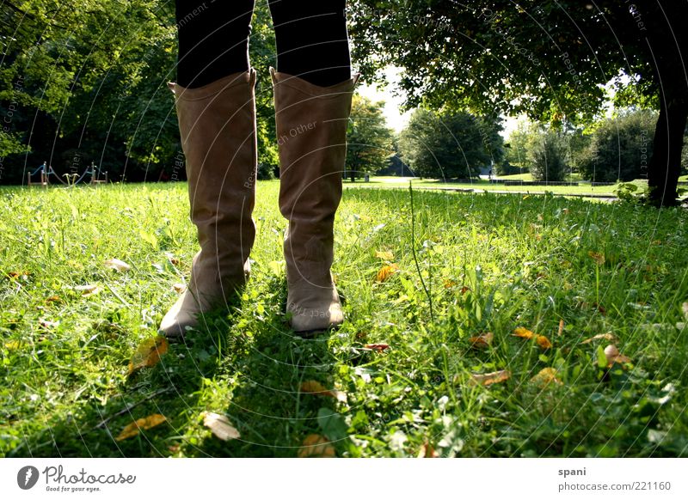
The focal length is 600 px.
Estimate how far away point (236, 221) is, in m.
1.028
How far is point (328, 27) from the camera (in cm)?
98.0
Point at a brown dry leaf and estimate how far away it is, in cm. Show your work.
Pixel: (140, 426)
Edges: (114, 438), (163, 416)
Span in pixels = √((163 − 114)² + (438 − 416)²) = 54 px
Actual span ≈ 7.4 cm
Distance from the camera = focal length × actual span / span in pixels = 600 × 7.4 / 54 = 82.2 cm
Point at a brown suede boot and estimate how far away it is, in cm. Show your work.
Pixel: (218, 191)
Edges: (194, 325), (225, 77)
Span in pixels = √((225 − 194)² + (325 − 77)²) = 250 px
Actual span ≈ 42.3 cm
Distance from the camera = focal length × actual span / span in pixels = 600 × 42.3 / 250 = 101.5 cm
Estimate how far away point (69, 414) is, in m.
0.835
